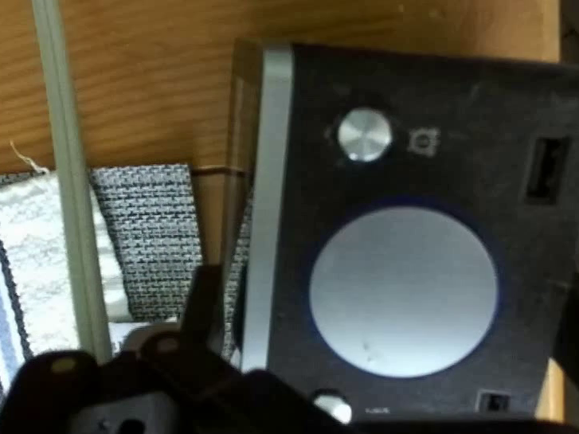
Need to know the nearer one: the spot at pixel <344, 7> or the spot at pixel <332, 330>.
spot at pixel <332, 330>

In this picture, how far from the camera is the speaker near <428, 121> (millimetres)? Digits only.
117

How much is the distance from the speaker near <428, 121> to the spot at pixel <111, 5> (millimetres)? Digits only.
111

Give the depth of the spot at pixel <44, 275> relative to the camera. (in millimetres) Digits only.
203

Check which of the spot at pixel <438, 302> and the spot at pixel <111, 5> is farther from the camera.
spot at pixel <111, 5>

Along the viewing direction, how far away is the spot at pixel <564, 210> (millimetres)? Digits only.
124

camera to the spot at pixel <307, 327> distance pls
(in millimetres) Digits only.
130

